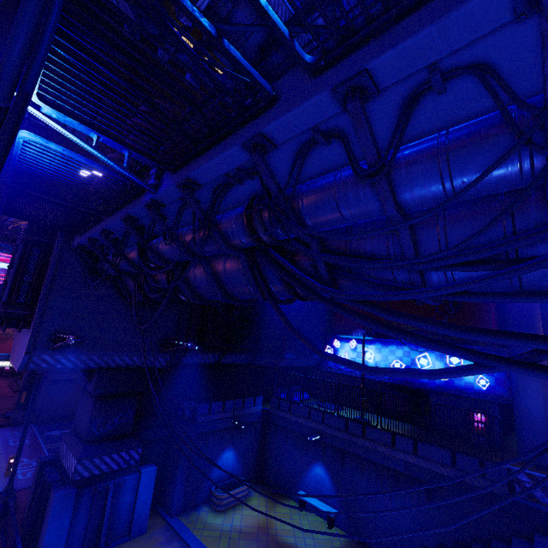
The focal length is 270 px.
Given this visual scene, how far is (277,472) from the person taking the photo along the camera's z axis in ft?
56.6

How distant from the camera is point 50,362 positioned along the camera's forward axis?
10.8 m

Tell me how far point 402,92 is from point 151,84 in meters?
89.4

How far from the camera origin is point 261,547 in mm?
12352

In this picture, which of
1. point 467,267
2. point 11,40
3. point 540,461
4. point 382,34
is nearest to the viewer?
point 11,40

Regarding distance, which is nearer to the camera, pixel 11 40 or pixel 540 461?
pixel 11 40

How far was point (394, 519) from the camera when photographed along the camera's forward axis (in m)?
12.6

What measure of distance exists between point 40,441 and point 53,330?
17.7 meters

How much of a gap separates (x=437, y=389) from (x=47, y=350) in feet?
69.6

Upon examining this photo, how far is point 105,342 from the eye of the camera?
11891 millimetres

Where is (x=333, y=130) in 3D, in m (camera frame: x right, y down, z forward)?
(0.79, -1.91, 3.65)

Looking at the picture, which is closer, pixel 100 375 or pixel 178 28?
pixel 178 28

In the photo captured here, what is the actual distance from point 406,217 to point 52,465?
18.0m

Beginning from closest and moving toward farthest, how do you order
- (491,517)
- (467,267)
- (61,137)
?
1. (467,267)
2. (491,517)
3. (61,137)

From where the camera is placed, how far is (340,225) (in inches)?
173

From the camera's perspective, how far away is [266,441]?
18375 millimetres

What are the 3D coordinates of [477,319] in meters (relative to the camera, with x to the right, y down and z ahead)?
(13.36, 3.01, 18.00)

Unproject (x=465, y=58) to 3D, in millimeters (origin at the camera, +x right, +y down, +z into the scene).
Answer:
(1855, -2088, 2656)

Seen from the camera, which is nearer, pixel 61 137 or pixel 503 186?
pixel 503 186

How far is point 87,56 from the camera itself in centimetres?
328

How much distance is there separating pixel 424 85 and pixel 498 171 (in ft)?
3.94

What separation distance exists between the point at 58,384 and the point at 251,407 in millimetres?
20496

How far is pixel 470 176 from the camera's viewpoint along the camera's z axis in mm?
2994
